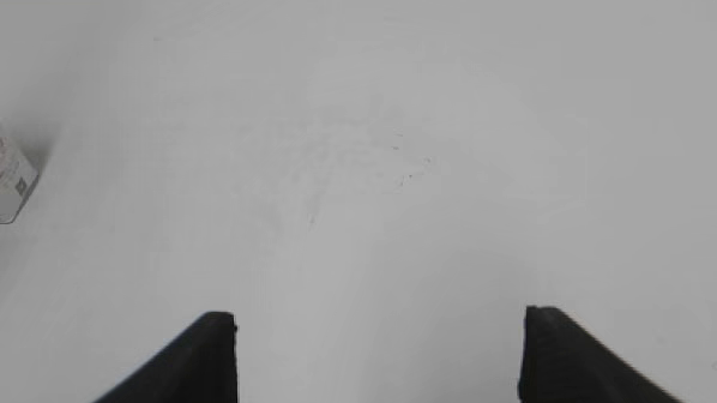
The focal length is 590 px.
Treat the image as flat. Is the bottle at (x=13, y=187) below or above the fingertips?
above

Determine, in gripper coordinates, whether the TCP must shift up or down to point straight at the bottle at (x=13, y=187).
down

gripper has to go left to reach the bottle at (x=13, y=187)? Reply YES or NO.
YES

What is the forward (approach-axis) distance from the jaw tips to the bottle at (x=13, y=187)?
31.2 cm

